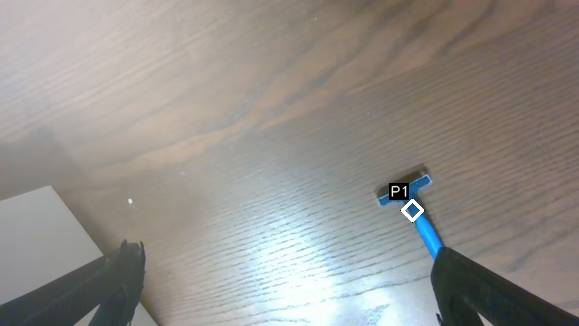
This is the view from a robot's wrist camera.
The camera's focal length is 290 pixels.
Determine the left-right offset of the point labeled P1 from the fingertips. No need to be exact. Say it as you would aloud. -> Nine centimetres to the right.
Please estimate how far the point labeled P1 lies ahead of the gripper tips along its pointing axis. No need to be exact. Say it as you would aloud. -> Eleven centimetres.
